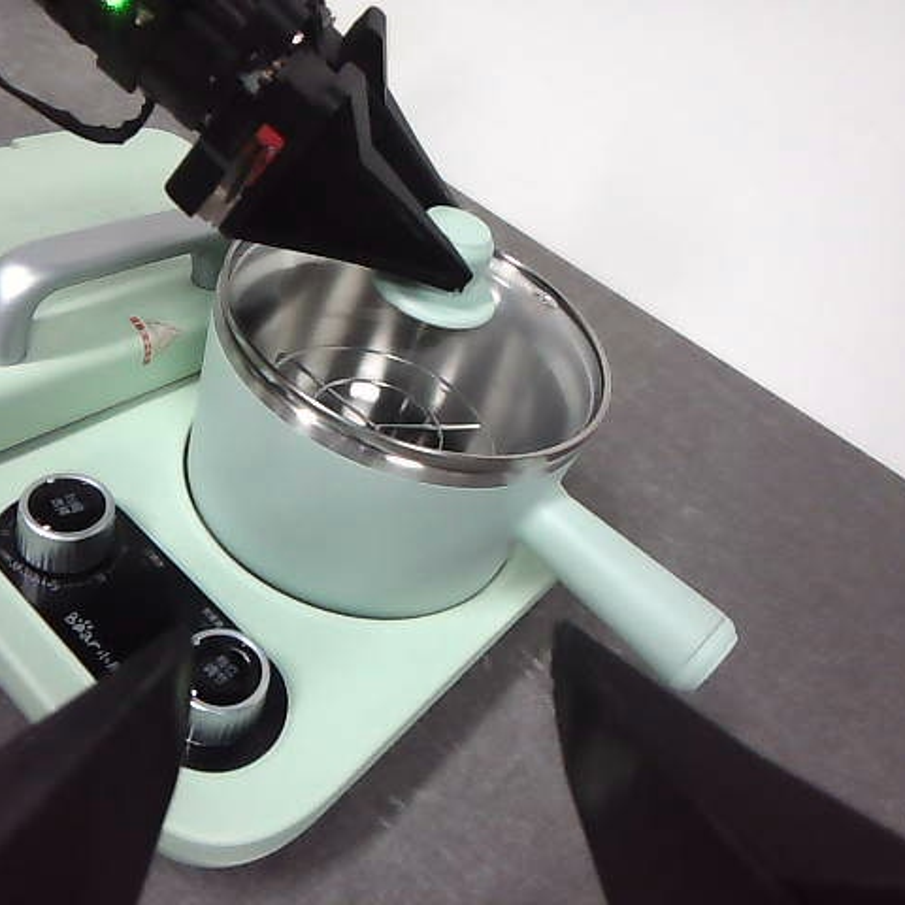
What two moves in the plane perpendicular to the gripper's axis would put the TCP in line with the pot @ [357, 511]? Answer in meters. You'd move 0.006 meters left and 0.055 meters down.
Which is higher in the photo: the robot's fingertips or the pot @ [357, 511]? In the photo, the pot @ [357, 511] appears higher than the robot's fingertips.
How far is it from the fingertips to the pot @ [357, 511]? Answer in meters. It's 0.171 meters.
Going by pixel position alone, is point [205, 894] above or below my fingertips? Point [205, 894] appears below the fingertips in the image.
